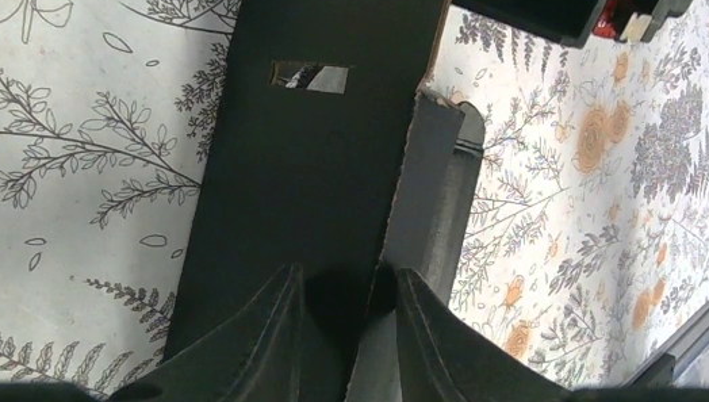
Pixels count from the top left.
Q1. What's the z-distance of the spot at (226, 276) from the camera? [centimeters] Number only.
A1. 17.2

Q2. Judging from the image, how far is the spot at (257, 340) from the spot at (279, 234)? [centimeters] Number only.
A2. 6.8

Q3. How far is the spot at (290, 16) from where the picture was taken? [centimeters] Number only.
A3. 16.8

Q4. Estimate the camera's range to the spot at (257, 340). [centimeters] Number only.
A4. 9.3

